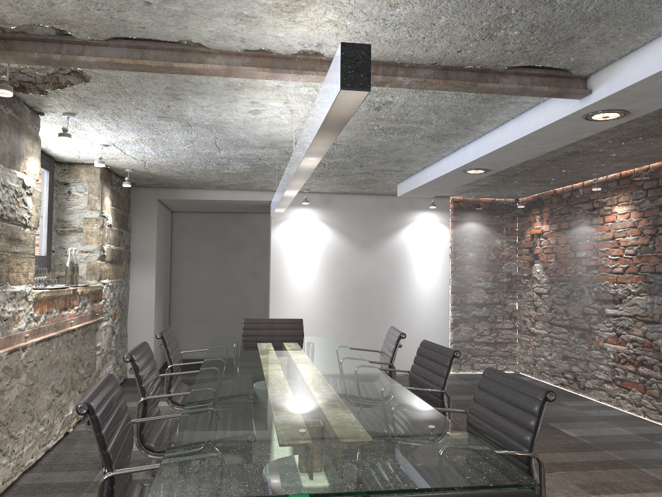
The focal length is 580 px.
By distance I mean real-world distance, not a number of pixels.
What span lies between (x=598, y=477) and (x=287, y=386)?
85.2 inches

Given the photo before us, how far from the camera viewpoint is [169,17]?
2152 millimetres

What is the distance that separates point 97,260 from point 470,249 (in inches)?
152

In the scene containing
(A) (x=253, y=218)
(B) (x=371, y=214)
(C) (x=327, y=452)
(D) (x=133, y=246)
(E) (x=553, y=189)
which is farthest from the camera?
(A) (x=253, y=218)

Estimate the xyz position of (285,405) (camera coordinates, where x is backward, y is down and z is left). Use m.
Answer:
(-2.14, 0.58, 0.17)

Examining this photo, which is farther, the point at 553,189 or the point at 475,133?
the point at 553,189

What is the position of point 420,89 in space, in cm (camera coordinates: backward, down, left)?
(-297, -82, -46)

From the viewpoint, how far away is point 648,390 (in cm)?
358

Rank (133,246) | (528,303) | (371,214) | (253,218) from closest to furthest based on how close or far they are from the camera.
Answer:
(528,303) < (133,246) < (371,214) < (253,218)

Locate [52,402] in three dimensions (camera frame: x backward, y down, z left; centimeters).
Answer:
(-382, 102, 185)

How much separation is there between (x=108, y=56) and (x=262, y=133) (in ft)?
5.23

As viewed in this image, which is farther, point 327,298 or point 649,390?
point 327,298

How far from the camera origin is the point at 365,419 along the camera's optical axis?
6.40ft

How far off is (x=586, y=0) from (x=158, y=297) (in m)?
5.81

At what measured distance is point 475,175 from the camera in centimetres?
472

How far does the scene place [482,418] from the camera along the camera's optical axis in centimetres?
217

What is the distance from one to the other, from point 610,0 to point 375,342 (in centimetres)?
527

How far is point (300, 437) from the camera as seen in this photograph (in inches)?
67.9

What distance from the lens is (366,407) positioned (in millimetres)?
2130

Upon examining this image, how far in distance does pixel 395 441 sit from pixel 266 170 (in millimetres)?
3987

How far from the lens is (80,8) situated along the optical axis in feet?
6.85

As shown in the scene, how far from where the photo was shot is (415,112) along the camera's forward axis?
339cm
